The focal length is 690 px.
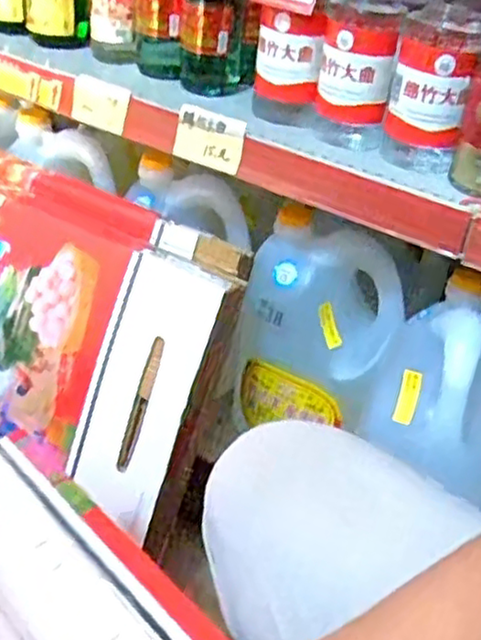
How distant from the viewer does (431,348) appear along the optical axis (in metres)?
0.63

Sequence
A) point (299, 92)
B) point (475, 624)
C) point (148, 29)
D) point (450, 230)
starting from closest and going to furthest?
point (475, 624) < point (450, 230) < point (299, 92) < point (148, 29)

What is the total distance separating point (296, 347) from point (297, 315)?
0.04 meters

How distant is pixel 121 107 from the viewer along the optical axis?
27.64 inches

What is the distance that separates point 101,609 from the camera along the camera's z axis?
0.43m

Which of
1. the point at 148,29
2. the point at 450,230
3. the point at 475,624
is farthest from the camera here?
the point at 148,29

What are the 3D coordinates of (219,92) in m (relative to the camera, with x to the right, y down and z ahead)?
(-0.026, -0.266, 0.785)

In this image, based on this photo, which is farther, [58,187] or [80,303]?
[58,187]

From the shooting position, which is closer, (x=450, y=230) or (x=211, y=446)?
(x=450, y=230)

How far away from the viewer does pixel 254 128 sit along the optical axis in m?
0.76

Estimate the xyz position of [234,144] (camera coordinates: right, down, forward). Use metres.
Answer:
(-0.006, -0.172, 0.662)

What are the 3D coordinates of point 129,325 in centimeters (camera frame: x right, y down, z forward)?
(-11.0, 0.4, 70.2)

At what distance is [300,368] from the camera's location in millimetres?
773

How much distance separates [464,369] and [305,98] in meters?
0.32

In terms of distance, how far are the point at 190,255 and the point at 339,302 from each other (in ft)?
0.55

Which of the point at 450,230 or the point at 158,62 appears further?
the point at 158,62

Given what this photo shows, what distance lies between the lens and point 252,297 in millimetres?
761

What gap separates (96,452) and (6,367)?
143 mm

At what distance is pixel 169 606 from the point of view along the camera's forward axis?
0.44 meters

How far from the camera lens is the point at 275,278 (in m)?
0.75

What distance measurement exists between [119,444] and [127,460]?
0.061 feet

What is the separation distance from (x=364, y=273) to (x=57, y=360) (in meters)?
0.33

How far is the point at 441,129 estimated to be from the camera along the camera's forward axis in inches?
24.67
